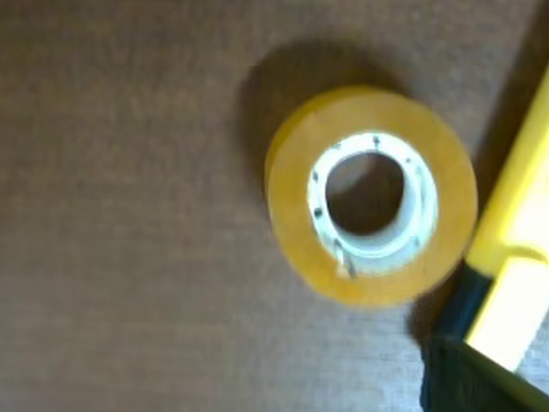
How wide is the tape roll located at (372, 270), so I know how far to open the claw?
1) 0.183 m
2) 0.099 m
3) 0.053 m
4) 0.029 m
3)
